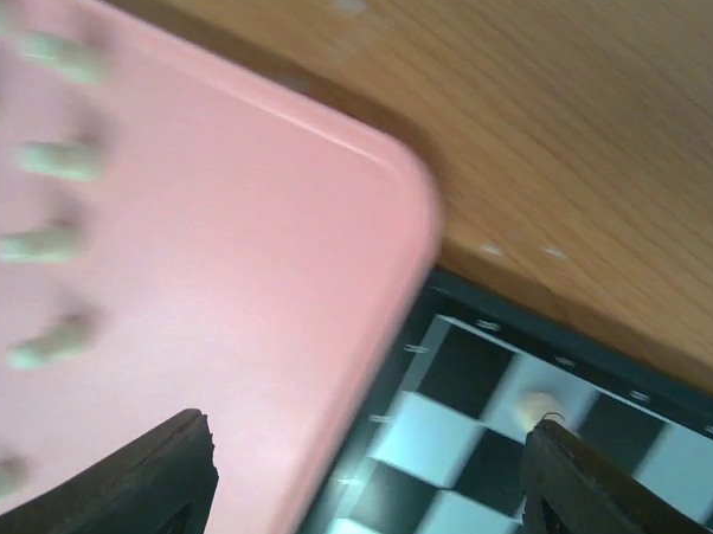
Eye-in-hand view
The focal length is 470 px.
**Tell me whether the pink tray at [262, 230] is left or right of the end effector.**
left

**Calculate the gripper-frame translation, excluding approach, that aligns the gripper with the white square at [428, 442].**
right 2 centimeters and down 7 centimeters

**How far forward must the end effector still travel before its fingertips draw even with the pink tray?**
10 centimeters

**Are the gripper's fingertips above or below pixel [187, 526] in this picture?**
above

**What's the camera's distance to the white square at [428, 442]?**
18 centimeters

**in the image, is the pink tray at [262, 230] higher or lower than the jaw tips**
higher

